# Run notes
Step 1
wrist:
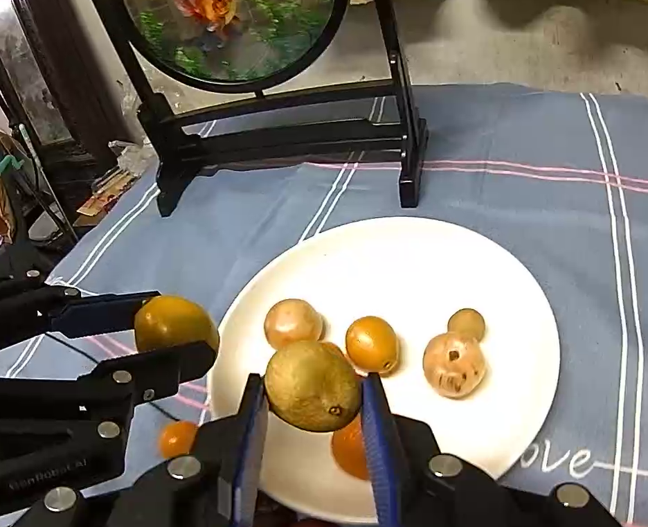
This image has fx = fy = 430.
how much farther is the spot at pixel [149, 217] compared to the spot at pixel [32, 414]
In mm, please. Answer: 459
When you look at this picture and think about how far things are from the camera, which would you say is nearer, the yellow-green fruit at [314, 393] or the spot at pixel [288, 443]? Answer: yellow-green fruit at [314, 393]
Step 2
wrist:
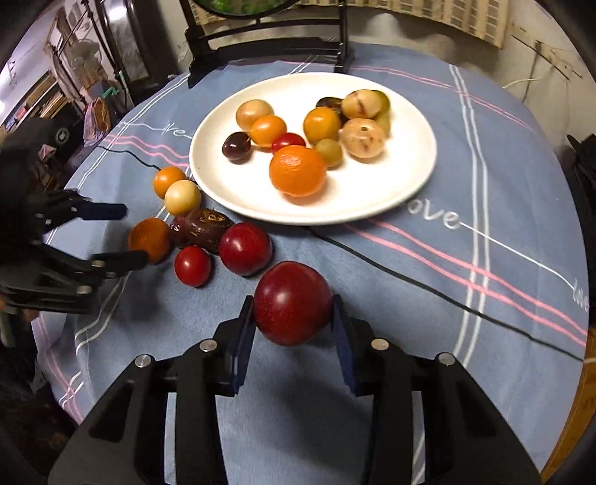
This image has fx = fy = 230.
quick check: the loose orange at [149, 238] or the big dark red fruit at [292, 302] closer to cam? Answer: big dark red fruit
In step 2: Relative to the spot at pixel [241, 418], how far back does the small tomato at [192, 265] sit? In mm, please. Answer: 38
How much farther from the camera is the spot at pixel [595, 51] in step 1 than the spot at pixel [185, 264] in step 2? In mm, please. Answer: 609
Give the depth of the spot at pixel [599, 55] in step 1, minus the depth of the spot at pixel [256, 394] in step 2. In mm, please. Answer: 642
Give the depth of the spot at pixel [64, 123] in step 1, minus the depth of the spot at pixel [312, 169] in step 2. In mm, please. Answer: 1232
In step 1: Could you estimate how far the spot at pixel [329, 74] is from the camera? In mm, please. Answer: 1122
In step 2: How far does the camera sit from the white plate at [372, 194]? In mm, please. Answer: 185
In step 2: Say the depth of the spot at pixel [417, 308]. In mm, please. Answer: 141
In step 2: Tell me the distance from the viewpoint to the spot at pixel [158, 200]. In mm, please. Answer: 229
